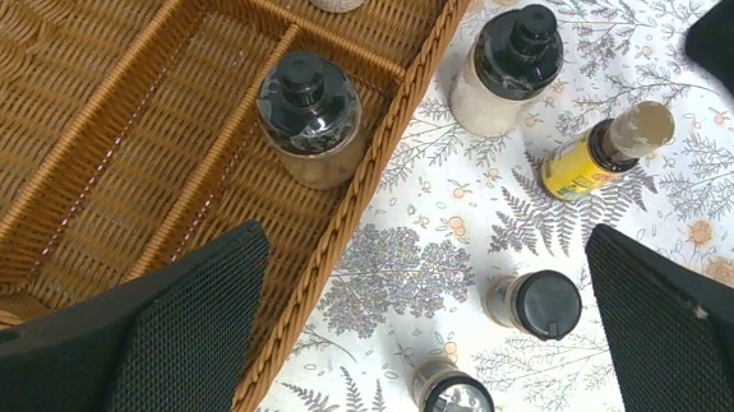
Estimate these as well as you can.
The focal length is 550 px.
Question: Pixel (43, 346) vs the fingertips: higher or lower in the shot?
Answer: lower

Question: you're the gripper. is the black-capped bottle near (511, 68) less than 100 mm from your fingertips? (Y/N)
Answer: N

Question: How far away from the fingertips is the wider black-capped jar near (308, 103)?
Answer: 185 mm

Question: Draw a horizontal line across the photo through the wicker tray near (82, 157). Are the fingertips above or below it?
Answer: below

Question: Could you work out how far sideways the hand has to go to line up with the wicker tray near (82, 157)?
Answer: 243 mm to the left

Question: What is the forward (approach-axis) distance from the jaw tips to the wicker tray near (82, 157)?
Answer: 163 mm

